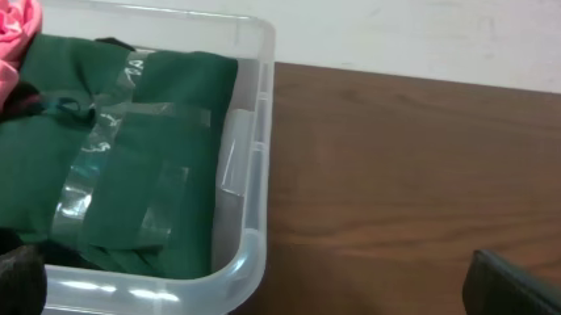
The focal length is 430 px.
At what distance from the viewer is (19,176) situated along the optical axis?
169 mm

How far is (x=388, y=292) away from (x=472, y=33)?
1.348ft

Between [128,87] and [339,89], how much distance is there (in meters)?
0.367

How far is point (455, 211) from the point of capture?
39.4 cm

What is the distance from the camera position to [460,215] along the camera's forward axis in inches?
15.33

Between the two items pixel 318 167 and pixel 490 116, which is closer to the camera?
pixel 318 167

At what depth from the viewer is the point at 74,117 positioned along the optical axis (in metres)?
0.206

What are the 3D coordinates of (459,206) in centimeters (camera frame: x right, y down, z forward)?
(16.1, 4.4, 40.0)

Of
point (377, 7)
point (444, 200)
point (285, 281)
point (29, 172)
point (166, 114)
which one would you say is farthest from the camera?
point (377, 7)

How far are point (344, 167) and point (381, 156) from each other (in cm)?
4.8

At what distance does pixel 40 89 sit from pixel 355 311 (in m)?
0.239

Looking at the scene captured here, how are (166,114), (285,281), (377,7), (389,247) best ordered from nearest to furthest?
(166,114), (285,281), (389,247), (377,7)

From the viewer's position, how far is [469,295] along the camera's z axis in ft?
0.322

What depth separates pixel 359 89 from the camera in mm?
572

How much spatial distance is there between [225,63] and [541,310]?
25.0cm

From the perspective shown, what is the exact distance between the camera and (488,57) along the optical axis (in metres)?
0.593

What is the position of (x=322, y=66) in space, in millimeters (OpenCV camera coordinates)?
(59, -130, 605)

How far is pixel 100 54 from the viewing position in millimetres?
257

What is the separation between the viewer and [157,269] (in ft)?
0.594

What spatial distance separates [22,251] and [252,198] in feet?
0.332

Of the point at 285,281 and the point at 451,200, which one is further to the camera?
the point at 451,200

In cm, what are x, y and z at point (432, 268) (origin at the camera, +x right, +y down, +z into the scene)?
(11.4, 8.3, 33.5)

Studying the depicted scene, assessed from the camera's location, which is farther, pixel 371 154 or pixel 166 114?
pixel 371 154
